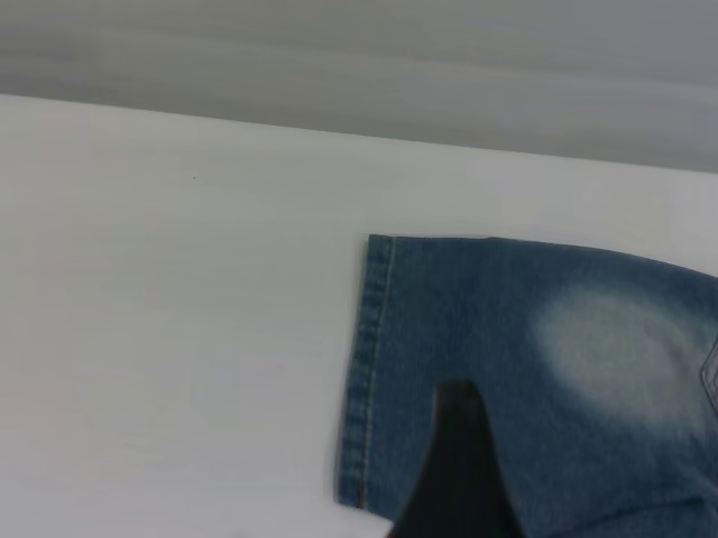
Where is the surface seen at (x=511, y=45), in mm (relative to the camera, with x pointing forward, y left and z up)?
(529, -111, 177)

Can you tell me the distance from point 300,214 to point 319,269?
1.86 inches

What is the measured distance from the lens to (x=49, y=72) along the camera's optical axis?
55.0 cm

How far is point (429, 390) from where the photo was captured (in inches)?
17.05

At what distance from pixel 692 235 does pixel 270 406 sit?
0.361m

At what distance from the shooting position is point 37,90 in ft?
1.849

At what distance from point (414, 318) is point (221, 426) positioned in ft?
0.468

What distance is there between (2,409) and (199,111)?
11.65 inches

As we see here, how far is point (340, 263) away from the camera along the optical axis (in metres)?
0.473

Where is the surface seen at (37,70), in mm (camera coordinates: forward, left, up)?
(547, 259, 163)

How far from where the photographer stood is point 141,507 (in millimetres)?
373

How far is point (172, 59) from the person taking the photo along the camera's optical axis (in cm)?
53.9

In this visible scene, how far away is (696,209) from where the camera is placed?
56.5cm

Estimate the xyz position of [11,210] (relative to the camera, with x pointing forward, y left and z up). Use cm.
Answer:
(44.7, 22.8, 4.3)

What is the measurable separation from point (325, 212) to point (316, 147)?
0.061 m

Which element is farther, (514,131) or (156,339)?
(514,131)

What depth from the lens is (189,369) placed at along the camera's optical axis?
0.416 m

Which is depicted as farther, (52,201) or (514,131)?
(514,131)

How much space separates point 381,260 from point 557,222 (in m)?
0.147

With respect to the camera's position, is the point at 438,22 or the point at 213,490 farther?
the point at 438,22

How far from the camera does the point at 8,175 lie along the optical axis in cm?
45.9
